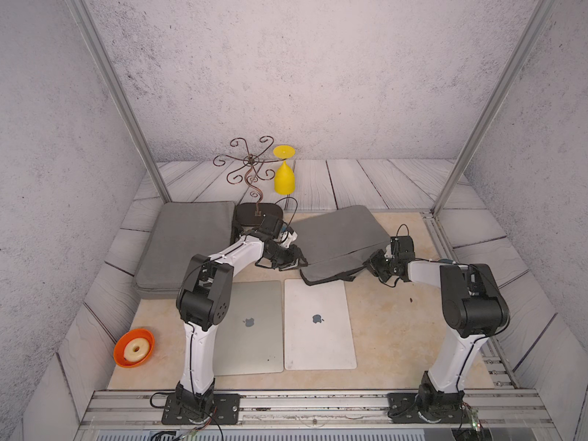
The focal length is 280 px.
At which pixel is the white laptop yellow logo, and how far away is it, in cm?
(318, 334), 87.0 cm
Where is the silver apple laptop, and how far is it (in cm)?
(262, 327), 88.6 cm
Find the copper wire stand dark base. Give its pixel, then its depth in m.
(256, 214), 1.188 m
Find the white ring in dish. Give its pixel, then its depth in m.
(132, 355), 0.809 m
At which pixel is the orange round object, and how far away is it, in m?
(133, 347), 0.820 m
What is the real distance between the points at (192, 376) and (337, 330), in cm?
45.2
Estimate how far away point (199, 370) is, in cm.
61.2
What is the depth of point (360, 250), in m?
1.048
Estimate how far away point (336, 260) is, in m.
1.020
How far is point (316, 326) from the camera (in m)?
0.887
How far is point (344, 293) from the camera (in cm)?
96.3
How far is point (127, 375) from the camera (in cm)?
80.4
